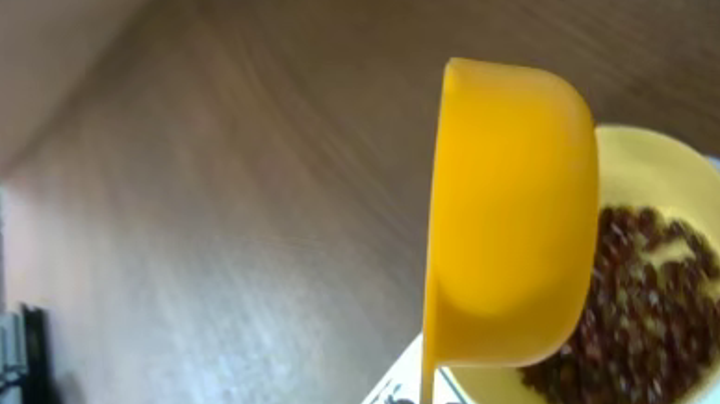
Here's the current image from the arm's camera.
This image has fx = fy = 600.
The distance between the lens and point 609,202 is twenty-five centimetres.
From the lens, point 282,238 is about forty-six centimetres away.
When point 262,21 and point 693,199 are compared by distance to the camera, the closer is point 693,199.
